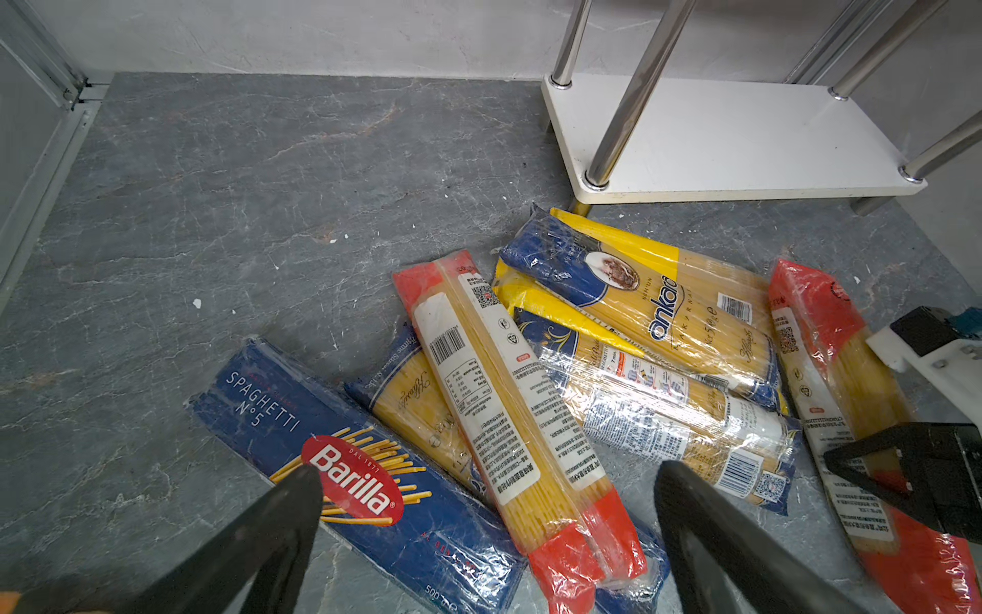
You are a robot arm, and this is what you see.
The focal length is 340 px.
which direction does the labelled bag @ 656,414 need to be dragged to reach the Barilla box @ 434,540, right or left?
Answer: left
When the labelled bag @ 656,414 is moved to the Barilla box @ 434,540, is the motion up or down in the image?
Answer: down
